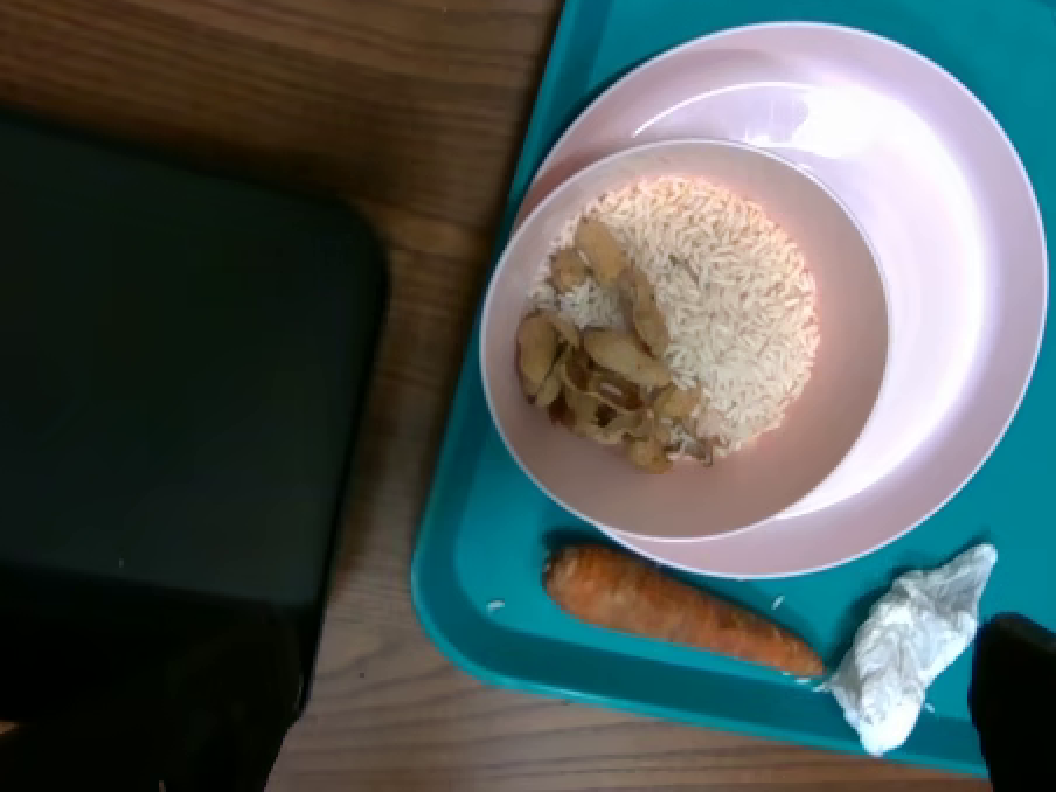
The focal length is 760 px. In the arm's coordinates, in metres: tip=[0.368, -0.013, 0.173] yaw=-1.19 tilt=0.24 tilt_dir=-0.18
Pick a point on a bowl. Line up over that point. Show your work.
Bowl: pixel (695, 501)
Where the gripper would land: (572, 367)
Gap right in the image: about 0.039 m
Gap up in the image: about -0.046 m
Image right, in the arm's axes = (cos(yaw), sin(yaw)) = (cos(-1.19), sin(-1.19)) = (0.372, -0.928)
Image up, in the arm's axes = (-sin(yaw), cos(yaw)) = (0.928, 0.372)
Move = gap right * image right + gap up * image up = 0.039 * (0.372, -0.928) + (-0.046) * (0.928, 0.372) = (-0.028, -0.053) m
Goal = tip + move = (0.368, -0.013) + (-0.028, -0.053) = (0.340, -0.066) m
Distance to move = sqrt((-0.028)^2 + (-0.053)^2) = 0.060 m
Lined up to begin with (within 0.02 m)? 0.060 >= 0.02, so no
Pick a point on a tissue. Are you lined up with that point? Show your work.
Tissue: pixel (919, 629)
Where the gripper would land: (572, 367)
Gap right in the image: about 0.135 m
Gap up in the image: about -0.112 m
Image right, in the arm's axes = (cos(yaw), sin(yaw)) = (cos(-1.19), sin(-1.19)) = (0.372, -0.928)
Image up, in the arm's axes = (-sin(yaw), cos(yaw)) = (0.928, 0.372)
Move = gap right * image right + gap up * image up = 0.135 * (0.372, -0.928) + (-0.112) * (0.928, 0.372) = (-0.054, -0.167) m
Goal = tip + move = (0.368, -0.013) + (-0.054, -0.167) = (0.314, -0.180) m
Distance to move = sqrt((-0.054)^2 + (-0.167)^2) = 0.176 m
Lined up (within 0.02 m)? 0.176 >= 0.02, so no
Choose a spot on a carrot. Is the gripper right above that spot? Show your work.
Carrot: pixel (601, 582)
Where the gripper would land: (572, 367)
Gap right in the image: about 0.009 m
Gap up in the image: about -0.079 m
Image right, in the arm's axes = (cos(yaw), sin(yaw)) = (cos(-1.19), sin(-1.19)) = (0.372, -0.928)
Image up, in the arm's axes = (-sin(yaw), cos(yaw)) = (0.928, 0.372)
Move = gap right * image right + gap up * image up = 0.009 * (0.372, -0.928) + (-0.079) * (0.928, 0.372) = (-0.070, -0.038) m
Goal = tip + move = (0.368, -0.013) + (-0.070, -0.038) = (0.298, -0.051) m
Distance to move = sqrt((-0.070)^2 + (-0.038)^2) = 0.080 m
Lined up (within 0.02 m)? 0.080 >= 0.02, so no
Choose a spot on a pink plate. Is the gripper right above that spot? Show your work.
Pink plate: pixel (814, 92)
Where the gripper would land: (572, 367)
Gap right in the image: about 0.079 m
Gap up in the image: about 0.085 m
Image right, in the arm's axes = (cos(yaw), sin(yaw)) = (cos(-1.19), sin(-1.19)) = (0.372, -0.928)
Image up, in the arm's axes = (-sin(yaw), cos(yaw)) = (0.928, 0.372)
Move = gap right * image right + gap up * image up = 0.079 * (0.372, -0.928) + 0.085 * (0.928, 0.372) = (0.108, -0.042) m
Goal = tip + move = (0.368, -0.013) + (0.108, -0.042) = (0.476, -0.055) m
Distance to move = sqrt(0.108^2 + (-0.042)^2) = 0.116 m
Lined up (within 0.02 m)? 0.116 >= 0.02, so no
